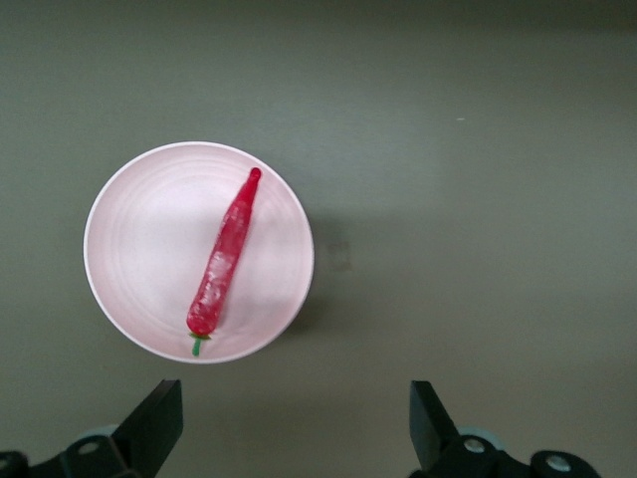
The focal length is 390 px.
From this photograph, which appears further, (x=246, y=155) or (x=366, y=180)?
(x=366, y=180)

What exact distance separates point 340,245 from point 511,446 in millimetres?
290

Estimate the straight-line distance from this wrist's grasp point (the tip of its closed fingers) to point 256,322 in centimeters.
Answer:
20.6

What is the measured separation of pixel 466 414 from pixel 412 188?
24.5 centimetres

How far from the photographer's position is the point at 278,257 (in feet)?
1.190

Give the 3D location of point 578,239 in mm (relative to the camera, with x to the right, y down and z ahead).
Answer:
(260, -4, 387)

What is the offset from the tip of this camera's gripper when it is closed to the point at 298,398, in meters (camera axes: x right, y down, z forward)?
(-0.013, 0.095, 0.224)

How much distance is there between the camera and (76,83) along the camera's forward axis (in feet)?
1.097

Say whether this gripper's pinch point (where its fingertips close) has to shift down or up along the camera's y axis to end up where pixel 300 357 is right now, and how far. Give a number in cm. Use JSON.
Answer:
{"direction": "down", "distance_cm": 5.1}

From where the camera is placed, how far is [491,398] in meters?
0.404

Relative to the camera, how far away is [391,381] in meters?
0.393

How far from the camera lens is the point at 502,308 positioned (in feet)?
1.283

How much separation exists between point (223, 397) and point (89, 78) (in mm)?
320

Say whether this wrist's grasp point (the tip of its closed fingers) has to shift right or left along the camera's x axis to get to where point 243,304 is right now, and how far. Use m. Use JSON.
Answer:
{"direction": "left", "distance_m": 0.064}

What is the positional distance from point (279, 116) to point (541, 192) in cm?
26.6

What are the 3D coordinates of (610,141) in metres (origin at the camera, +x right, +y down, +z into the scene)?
(0.284, -0.100, 0.376)

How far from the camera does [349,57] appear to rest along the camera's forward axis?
349 millimetres

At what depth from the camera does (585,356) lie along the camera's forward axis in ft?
1.330

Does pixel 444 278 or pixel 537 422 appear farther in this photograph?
pixel 537 422

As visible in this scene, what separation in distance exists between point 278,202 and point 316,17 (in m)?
0.169

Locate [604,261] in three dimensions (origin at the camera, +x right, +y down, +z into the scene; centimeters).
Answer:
(29.0, 1.9, 39.2)

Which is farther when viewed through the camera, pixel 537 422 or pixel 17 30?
pixel 537 422

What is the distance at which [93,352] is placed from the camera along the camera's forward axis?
0.366 meters

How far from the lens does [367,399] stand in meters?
0.394

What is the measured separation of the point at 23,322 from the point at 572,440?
1.886ft
